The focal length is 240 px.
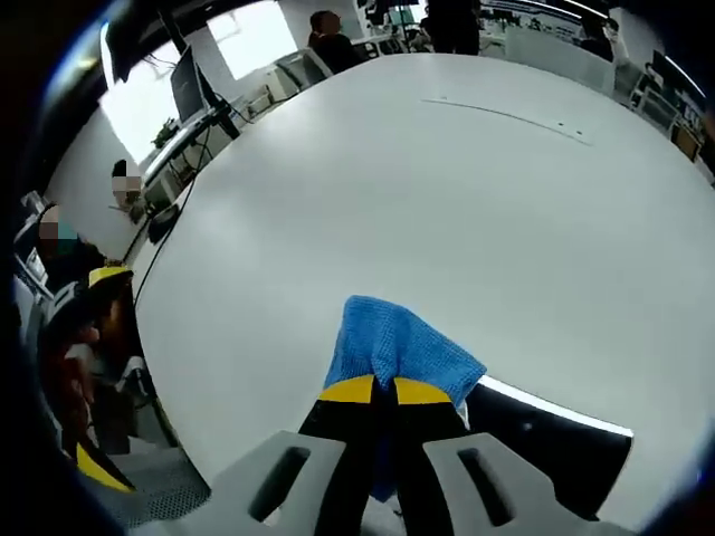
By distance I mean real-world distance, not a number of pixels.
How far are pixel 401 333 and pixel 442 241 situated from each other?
84 mm

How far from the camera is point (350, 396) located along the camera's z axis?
0.281ft

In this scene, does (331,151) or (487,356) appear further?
(331,151)

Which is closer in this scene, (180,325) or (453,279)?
(453,279)

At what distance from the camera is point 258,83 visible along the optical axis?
2.890 meters

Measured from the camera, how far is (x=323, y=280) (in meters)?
0.179

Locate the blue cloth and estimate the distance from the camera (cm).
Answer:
(392, 345), 11.9 cm

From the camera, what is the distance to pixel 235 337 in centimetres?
17.3

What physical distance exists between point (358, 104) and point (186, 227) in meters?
0.386

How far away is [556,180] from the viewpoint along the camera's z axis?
0.176m

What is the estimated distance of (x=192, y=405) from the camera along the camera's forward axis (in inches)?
5.83

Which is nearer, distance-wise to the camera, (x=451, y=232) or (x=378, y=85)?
(x=451, y=232)

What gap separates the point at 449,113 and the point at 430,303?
299mm

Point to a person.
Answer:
[63, 259]

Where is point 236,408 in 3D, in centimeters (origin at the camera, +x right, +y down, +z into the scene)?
(-10.5, 10.8, 14.0)

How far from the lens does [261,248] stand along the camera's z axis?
217 mm

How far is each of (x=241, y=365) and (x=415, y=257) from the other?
0.529 feet

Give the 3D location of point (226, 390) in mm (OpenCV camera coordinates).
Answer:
(-119, 99, 150)

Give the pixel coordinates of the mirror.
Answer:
[553, 441]

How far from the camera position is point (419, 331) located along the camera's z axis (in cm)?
12.0
